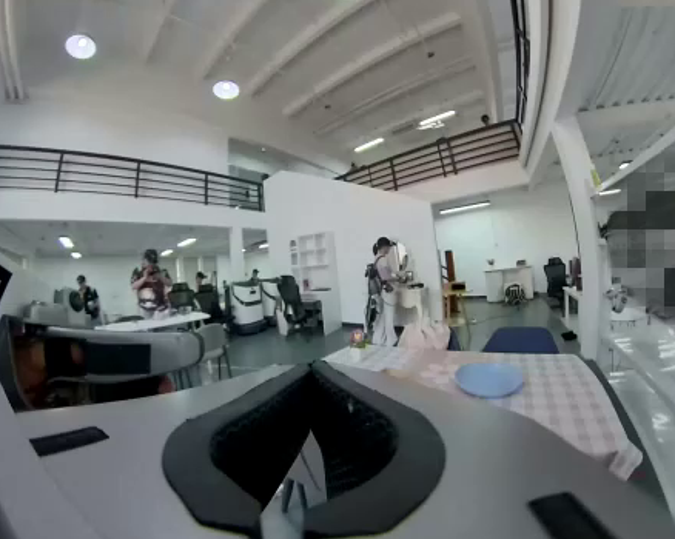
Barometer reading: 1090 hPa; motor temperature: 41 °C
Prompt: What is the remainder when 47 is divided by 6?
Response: The remainder is 5, because 6 times 7 is 42 and 47 minus 42 is 5.

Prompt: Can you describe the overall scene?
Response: This is a wide-angle view of a large, bright indoor workspace with white walls, a high ceiling and black-railed upper walkways. Several people are in the background among tables, chairs and equipment. A gripper fills the near foreground.

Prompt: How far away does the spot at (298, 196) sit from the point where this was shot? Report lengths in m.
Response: Around 4.95m.

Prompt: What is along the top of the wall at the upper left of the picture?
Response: A black metal railing

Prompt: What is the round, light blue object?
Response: A plate

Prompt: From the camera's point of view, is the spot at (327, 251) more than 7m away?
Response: No.

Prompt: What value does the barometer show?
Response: 1090 hPa

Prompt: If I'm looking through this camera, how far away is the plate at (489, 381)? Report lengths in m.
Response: Around 0.76m.

